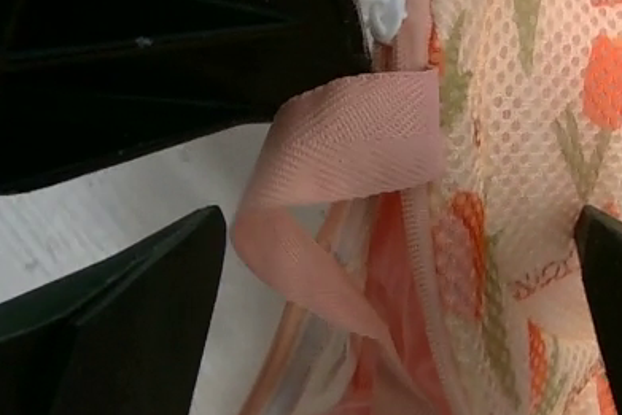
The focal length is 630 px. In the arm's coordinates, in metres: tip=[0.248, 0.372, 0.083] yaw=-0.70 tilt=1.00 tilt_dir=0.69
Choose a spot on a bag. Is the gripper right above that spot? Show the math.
Bag: at (549, 83)
Spot straight below the gripper: (395, 209)
Error right in the picture ≈ 0.026 m
Error up in the picture ≈ 0.028 m
Picture right, in the arm's axes = (cos(yaw), sin(yaw)) = (cos(-0.70), sin(-0.70)) = (0.765, -0.644)
Picture up, in the arm's axes = (-sin(yaw), cos(yaw)) = (0.644, 0.765)
Move = error right × picture right + error up × picture up = 0.026 × (0.765, -0.644) + 0.028 × (0.644, 0.765) = (0.038, 0.005) m
New position = tip + move = (0.248, 0.372) + (0.038, 0.005) = (0.286, 0.377) m
Length of the move = √(0.038² + 0.005²) = 0.038 m
Lined up (within 0.02 m)? 0.038 ≥ 0.02, so no
